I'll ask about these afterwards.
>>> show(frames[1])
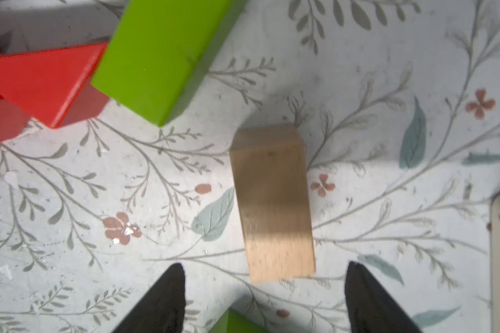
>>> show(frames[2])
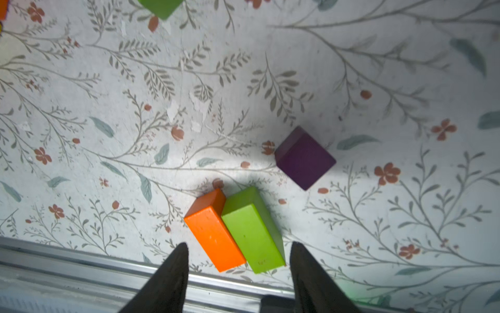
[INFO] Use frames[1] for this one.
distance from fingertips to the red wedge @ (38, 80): 4 inches
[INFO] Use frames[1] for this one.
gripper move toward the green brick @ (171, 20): 1 inch left, 3 inches up, 1 inch forward
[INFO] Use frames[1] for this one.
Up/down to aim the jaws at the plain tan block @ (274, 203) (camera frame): up
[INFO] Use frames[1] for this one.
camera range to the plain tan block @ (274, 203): 4 inches
